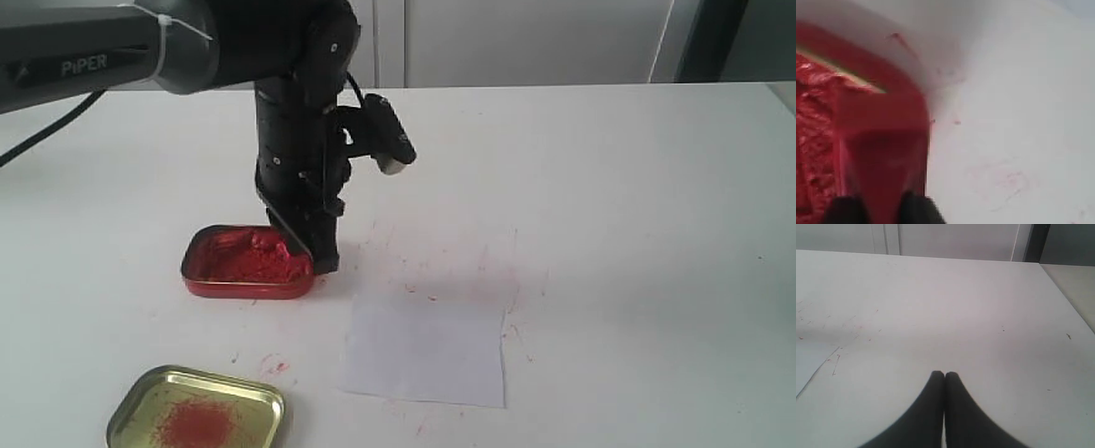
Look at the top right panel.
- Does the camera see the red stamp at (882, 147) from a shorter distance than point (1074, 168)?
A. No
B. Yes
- B
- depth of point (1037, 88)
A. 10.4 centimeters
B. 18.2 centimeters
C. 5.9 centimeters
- B
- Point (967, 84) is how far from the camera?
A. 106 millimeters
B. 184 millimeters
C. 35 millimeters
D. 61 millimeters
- B
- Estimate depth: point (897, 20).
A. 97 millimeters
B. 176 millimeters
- B
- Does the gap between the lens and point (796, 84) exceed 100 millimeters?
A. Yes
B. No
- A
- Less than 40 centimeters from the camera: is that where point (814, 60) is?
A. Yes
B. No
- A
